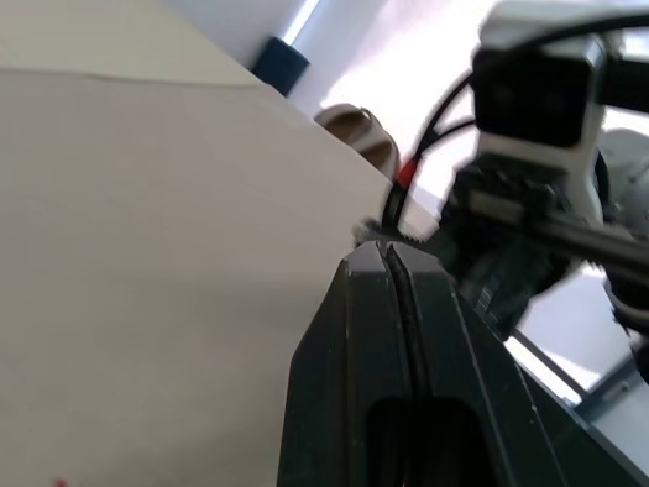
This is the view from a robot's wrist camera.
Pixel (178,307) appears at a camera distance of 0.229 m.
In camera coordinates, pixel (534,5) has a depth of 0.156 m.
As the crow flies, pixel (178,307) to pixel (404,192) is 0.117 m.
